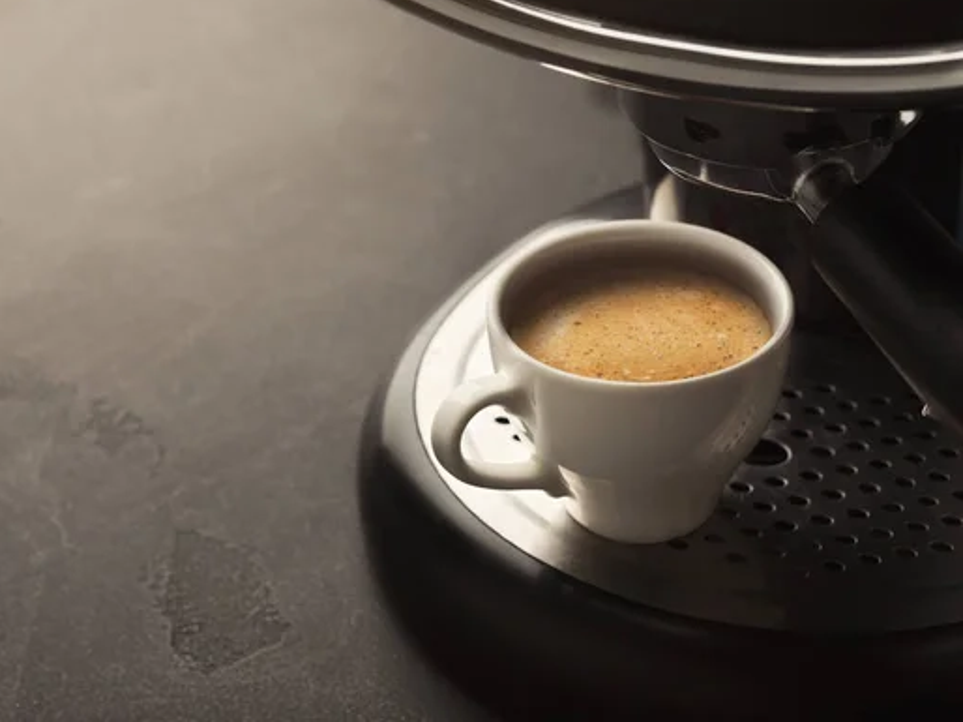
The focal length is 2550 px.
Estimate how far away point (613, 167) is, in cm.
72.6
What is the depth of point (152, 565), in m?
0.58
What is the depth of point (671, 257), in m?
0.57
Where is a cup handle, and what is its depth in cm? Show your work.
Pixel: (478, 467)
Edges: (448, 396), (553, 496)
Apparent span = sqrt((553 - 448)^2 + (496 - 396)^2) = 145 px
Actual span ≈ 3.1 cm
Depth = focal length * actual span / apparent span = 2550 * 3.1 / 145 = 54.5 cm
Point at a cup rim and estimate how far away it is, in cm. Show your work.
Pixel: (641, 227)
Edges: (491, 299), (791, 299)
Apparent span = 791 - 491 = 300 px
Actual span ≈ 6.5 cm
Depth = focal length * actual span / apparent span = 2550 * 6.5 / 300 = 55.2 cm
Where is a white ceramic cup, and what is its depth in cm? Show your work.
Pixel: (626, 422)
Edges: (480, 486), (784, 280)
Apparent span = sqrt((784 - 480)^2 + (486 - 280)^2) = 367 px
Actual span ≈ 7.7 cm
Depth = focal length * actual span / apparent span = 2550 * 7.7 / 367 = 53.5 cm
